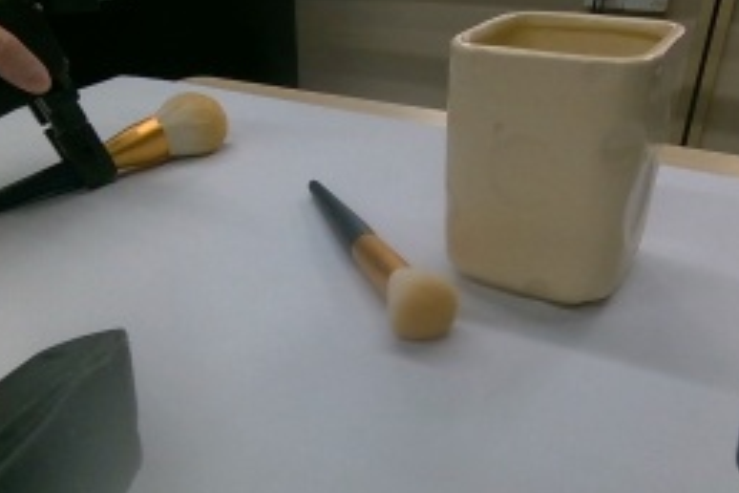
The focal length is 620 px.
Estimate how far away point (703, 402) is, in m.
0.228
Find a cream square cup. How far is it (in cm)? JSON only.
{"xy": [557, 150], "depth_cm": 24.0}
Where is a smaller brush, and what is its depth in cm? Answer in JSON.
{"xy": [368, 259], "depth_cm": 30.0}
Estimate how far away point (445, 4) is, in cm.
151.6
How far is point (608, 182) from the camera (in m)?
0.240
